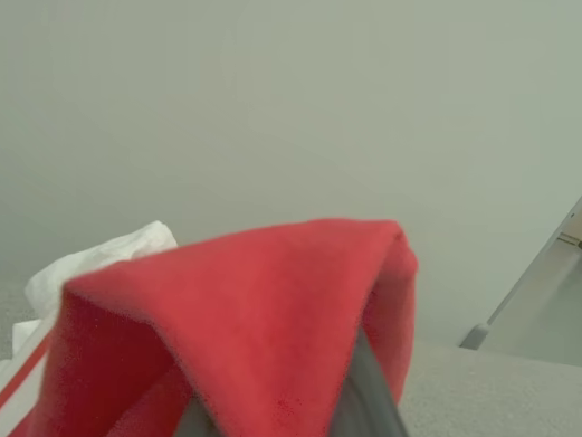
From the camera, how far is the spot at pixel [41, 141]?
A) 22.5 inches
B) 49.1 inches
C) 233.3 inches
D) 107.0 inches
A)

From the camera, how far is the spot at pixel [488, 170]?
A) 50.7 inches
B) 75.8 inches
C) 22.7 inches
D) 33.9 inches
D)

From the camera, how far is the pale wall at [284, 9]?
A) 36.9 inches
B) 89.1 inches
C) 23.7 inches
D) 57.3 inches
C)

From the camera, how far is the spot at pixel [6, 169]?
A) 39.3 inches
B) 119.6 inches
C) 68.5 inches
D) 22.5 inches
D)

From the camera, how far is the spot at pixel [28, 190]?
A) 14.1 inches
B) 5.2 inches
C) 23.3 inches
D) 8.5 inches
C)

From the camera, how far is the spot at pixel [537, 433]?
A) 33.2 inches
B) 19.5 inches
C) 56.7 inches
B)

